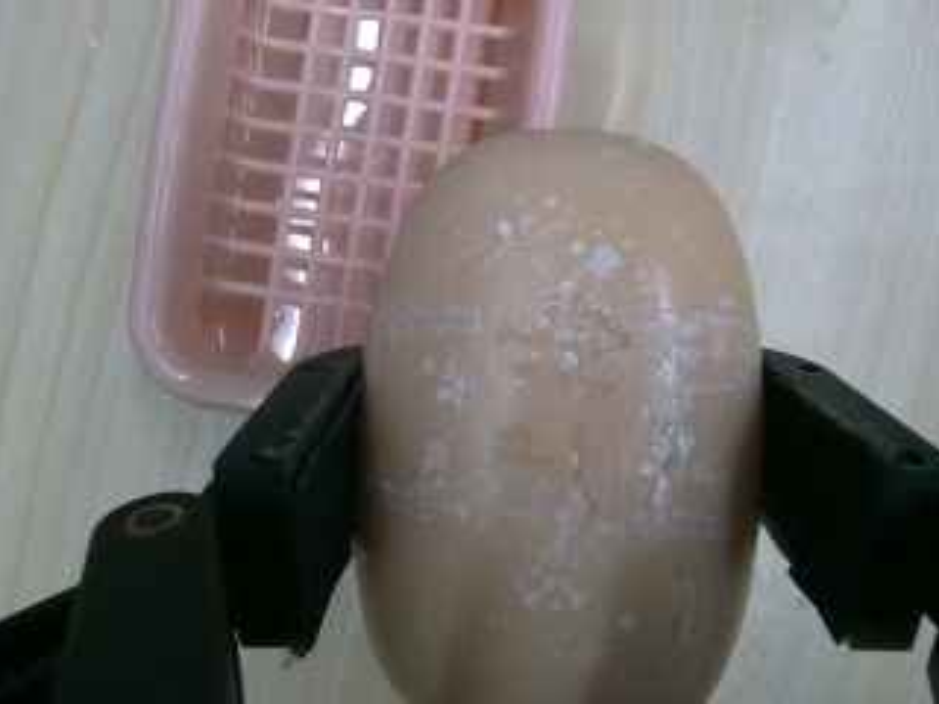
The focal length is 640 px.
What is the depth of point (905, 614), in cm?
7.1
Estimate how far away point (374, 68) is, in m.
0.154
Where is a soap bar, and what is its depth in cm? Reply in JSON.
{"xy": [553, 544], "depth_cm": 7.3}
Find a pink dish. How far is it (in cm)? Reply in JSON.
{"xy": [324, 95], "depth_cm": 15.3}
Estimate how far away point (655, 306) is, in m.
0.076
